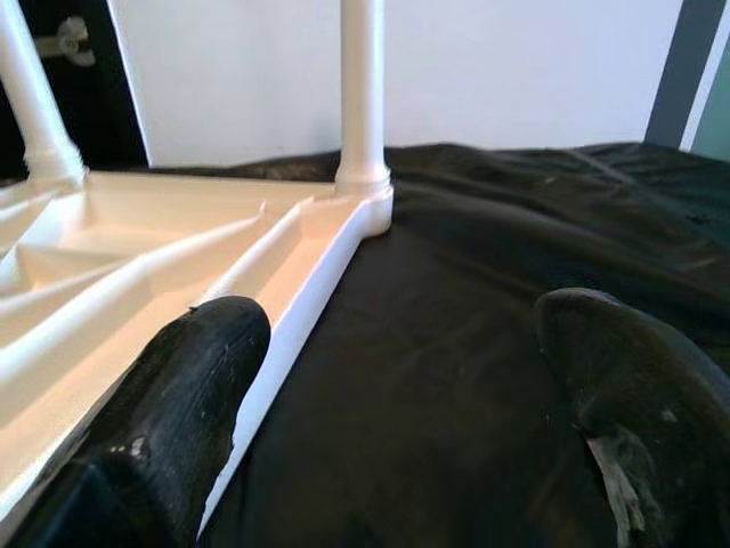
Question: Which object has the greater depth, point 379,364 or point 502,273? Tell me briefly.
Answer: Point 502,273 is farther.

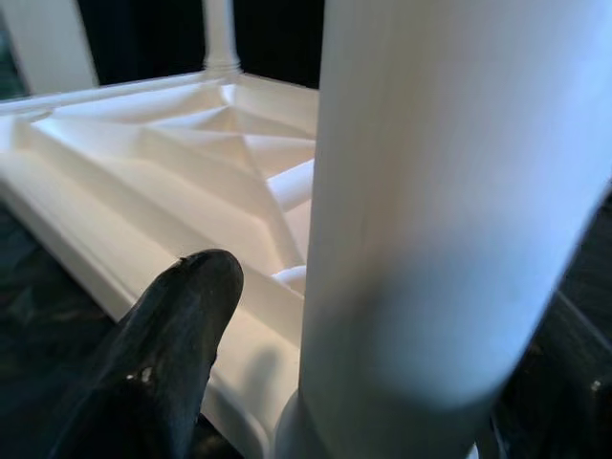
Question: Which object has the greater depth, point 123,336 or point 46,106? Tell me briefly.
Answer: Point 46,106 is farther.

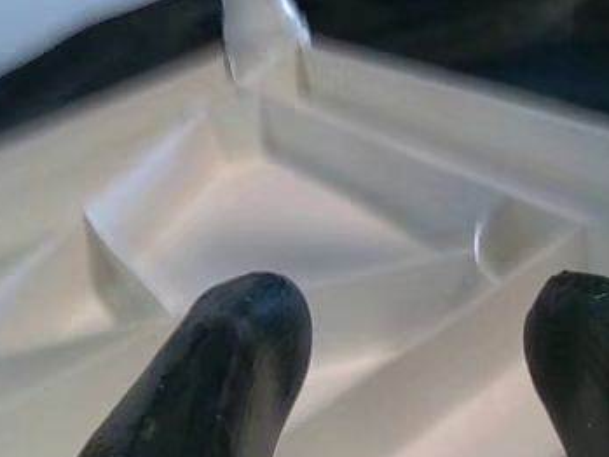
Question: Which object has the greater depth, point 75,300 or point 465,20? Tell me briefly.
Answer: Point 465,20 is farther.

